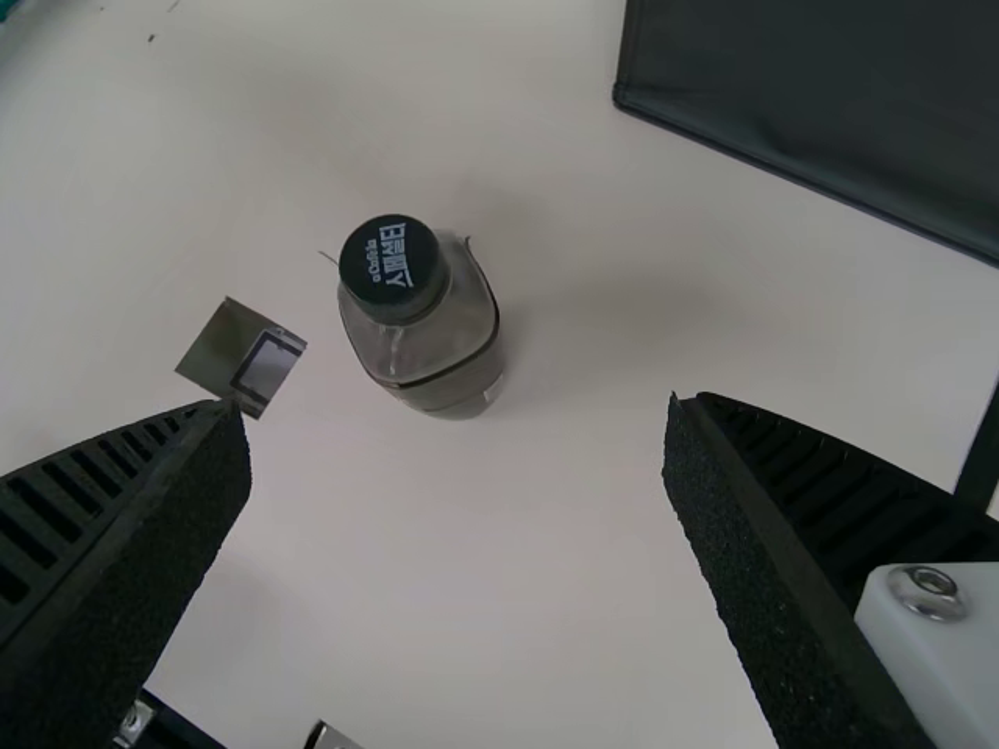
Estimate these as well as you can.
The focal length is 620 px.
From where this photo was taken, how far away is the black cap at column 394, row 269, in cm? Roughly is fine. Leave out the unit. 22
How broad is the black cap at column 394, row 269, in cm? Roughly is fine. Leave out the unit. 4
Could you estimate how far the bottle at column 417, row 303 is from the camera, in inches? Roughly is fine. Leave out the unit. 9
